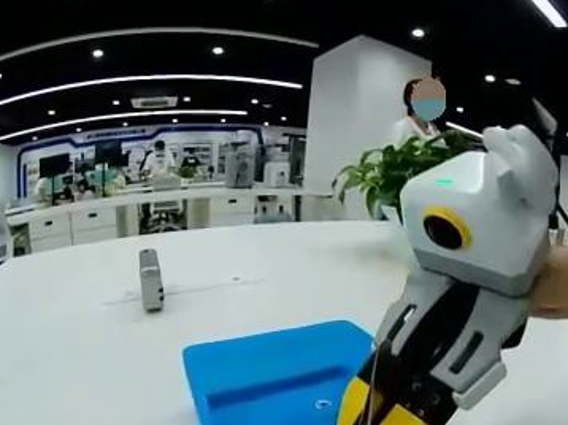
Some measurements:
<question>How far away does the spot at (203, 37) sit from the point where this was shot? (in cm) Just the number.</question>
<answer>346.1</answer>
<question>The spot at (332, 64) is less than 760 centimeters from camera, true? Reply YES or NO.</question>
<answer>YES</answer>
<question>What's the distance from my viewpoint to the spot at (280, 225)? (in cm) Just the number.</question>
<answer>116.8</answer>
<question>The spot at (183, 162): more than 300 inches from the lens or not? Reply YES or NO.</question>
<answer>NO</answer>
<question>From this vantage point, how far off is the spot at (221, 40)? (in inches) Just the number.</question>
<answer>141.2</answer>
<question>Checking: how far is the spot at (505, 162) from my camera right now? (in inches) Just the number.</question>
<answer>5.3</answer>
